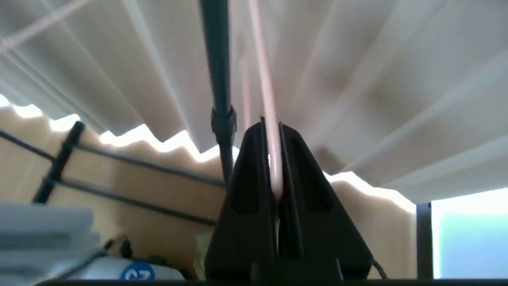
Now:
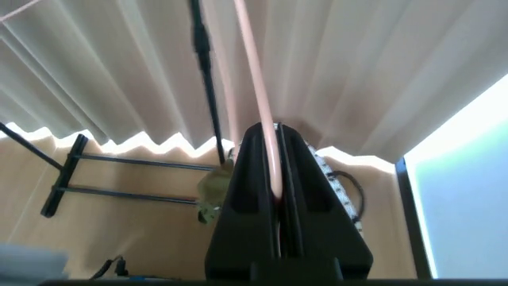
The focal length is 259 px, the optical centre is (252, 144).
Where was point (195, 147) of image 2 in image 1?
[201, 151]
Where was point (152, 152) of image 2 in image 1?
[156, 150]
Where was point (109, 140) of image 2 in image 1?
[107, 131]
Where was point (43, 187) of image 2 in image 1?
[33, 175]
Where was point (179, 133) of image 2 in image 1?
[185, 132]
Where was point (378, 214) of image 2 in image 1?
[387, 255]
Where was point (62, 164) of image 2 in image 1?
[53, 154]
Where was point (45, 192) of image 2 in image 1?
[35, 183]
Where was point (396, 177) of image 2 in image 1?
[415, 217]
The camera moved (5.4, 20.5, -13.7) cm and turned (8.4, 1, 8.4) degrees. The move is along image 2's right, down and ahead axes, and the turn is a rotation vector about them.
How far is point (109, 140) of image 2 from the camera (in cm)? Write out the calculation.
In image 1: (107, 131)
Lens distortion: small
Corrected for the turn = (107, 131) rotated by (-8.4, -1, -8.4) degrees = (102, 191)
Disparity in y = 191 - 140 = 51 px
Pixels from centre = 191 - 144 = 47 px
Depth = (focal length * move down - pixels from centre * move ahead) / disparity = (259 * 20.5 - 47 * (-13.7)) / 51 = (5309.5 - (-643.9)) / 51 = 5953.4 / 51 = 116.7 cm
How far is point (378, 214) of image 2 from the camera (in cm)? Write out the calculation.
In image 1: (387, 255)
Lens distortion: small
Corrected for the turn = (387, 255) rotated by (-8.4, -1, -8.4) degrees = (409, 279)
Disparity in y = 279 - 214 = 65 px
Pixels from centre = 279 - 144 = 135 px
Depth = (focal length * move down - pixels from centre * move ahead) / disparity = (259 * 20.5 - 135 * (-13.7)) / 65 = (5309.5 - (-1849.5)) / 65 = 7159 / 65 = 110.1 cm
